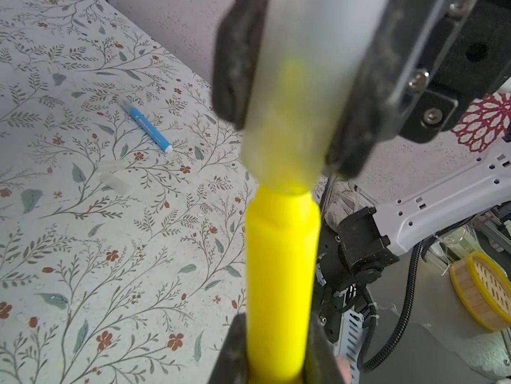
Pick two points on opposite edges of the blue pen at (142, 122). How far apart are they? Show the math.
True size ≈ 12.4 cm
Opposite edges: (120, 99), (168, 149)
Apparent size = sqrt((168 - 120)^2 + (149 - 99)^2) = 69 px
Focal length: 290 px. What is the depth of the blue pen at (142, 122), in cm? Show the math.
Depth = focal length * true size / apparent size = 290 * 12.4 / 69 = 52.1 cm
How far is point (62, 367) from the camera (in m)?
0.265
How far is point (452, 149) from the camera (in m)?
0.655
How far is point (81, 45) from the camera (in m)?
0.539
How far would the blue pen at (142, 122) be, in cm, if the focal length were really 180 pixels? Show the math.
Depth = focal length * true size / apparent size = 180 * 12.4 / 69 = 32.3 cm
